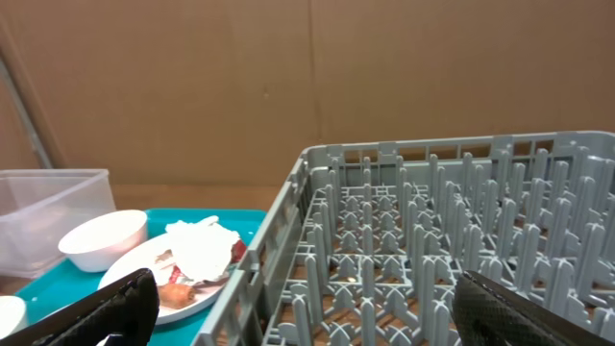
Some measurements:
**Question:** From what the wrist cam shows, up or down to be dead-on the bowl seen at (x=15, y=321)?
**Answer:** down

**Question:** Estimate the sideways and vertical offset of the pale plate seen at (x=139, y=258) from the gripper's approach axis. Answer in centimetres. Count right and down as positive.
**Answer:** (-25, 24)

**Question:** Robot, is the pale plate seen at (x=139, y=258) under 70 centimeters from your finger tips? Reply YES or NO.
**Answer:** YES

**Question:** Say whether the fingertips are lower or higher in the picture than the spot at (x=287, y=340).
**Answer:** higher

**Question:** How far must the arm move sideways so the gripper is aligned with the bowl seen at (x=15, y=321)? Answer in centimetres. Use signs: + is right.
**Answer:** -31

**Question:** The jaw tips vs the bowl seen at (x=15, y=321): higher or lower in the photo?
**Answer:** higher

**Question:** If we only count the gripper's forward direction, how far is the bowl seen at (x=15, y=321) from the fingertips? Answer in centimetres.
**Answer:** 16

